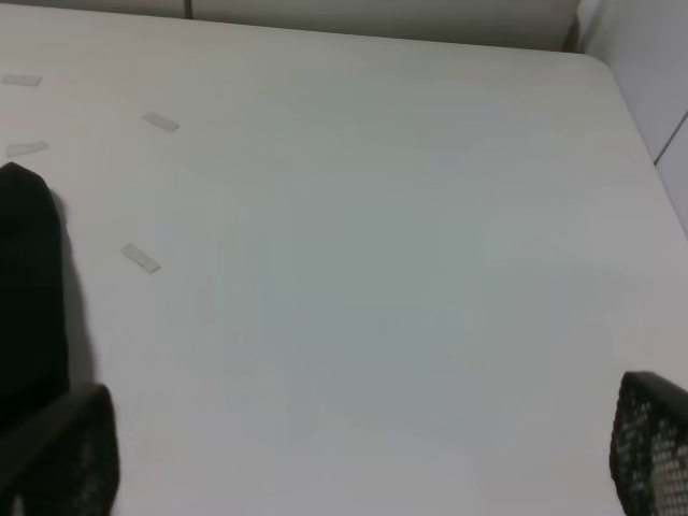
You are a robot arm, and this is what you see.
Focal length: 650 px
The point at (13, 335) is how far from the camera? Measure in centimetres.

Looks like 37.3 centimetres.

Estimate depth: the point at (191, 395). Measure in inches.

Around 15.3 inches.

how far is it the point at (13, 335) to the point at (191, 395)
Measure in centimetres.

About 10.5 centimetres, straight-line.

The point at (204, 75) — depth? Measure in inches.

24.0 inches.

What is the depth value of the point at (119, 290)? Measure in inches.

It's about 17.2 inches away.

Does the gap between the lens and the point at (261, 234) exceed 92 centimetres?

no

